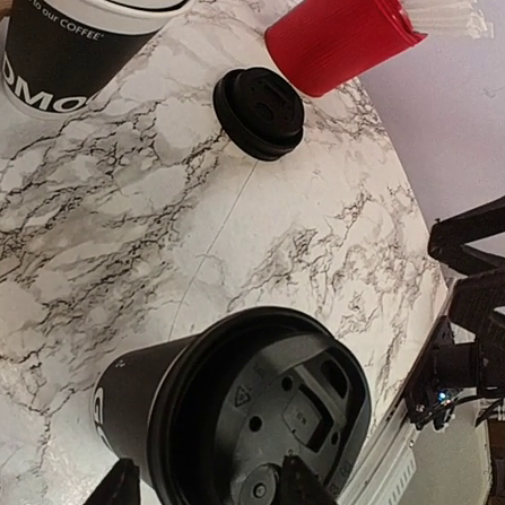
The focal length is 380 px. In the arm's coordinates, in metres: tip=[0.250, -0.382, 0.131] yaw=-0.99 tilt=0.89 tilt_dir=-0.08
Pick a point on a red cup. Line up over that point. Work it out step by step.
Red cup: at (328, 40)
Where the gripper would land: (208, 474)
Gap right in the image ≈ 0.196 m
Gap up in the image ≈ 0.335 m
Image right, in the arm's axes = (cos(yaw), sin(yaw)) = (cos(-0.99), sin(-0.99)) = (0.549, -0.836)
Image up, in the arm's axes = (-sin(yaw), cos(yaw)) = (0.836, 0.549)
Move = gap right × image right + gap up × image up = 0.196 × (0.549, -0.836) + 0.335 × (0.836, 0.549) = (0.388, 0.020) m
New position = tip + move = (0.250, -0.382) + (0.388, 0.020) = (0.638, -0.362) m
Distance to move = √(0.388² + 0.020²) = 0.389 m
Already lined up (within 0.02 m)? 0.389 ≥ 0.02, so no
